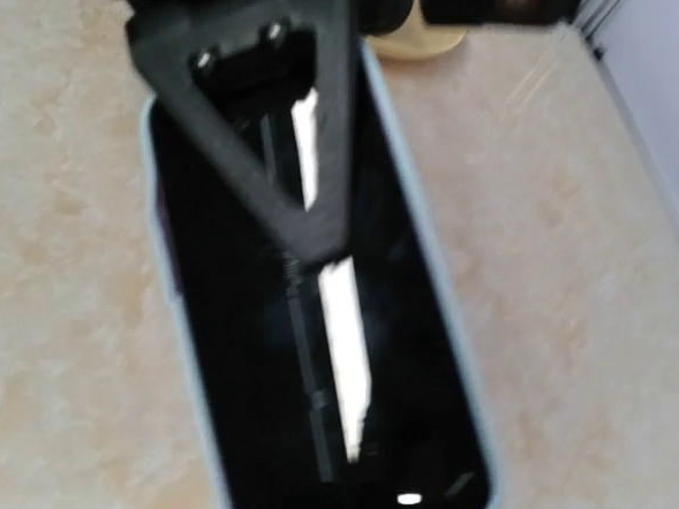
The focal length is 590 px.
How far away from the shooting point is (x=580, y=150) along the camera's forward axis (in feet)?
1.834

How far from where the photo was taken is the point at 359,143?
0.162m

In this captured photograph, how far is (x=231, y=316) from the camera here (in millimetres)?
159

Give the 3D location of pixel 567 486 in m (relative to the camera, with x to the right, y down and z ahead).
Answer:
(0.146, 0.148, 0.346)

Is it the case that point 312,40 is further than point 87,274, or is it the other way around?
point 87,274

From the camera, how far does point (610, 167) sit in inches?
22.26

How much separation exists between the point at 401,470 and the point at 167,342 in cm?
18.6

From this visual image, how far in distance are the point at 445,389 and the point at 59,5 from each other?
41.1cm

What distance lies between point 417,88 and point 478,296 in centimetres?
20.5

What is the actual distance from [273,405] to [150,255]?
194 millimetres

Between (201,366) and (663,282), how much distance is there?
1.578 feet

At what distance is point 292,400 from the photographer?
154 millimetres

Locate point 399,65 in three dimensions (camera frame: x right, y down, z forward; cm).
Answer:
(5.4, -17.0, 51.2)

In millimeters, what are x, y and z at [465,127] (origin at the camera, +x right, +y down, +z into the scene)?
(109, -110, 499)

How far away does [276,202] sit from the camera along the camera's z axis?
6.04 inches

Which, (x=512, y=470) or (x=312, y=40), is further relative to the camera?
(x=512, y=470)

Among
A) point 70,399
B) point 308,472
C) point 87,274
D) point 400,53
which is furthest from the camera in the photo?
point 400,53

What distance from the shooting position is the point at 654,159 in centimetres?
64.2

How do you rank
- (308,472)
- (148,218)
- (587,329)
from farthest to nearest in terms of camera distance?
(587,329) → (148,218) → (308,472)

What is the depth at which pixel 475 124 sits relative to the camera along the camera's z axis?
507 millimetres

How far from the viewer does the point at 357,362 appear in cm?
15.4

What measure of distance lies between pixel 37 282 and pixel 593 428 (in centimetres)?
36.1

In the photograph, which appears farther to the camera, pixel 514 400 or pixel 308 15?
pixel 514 400
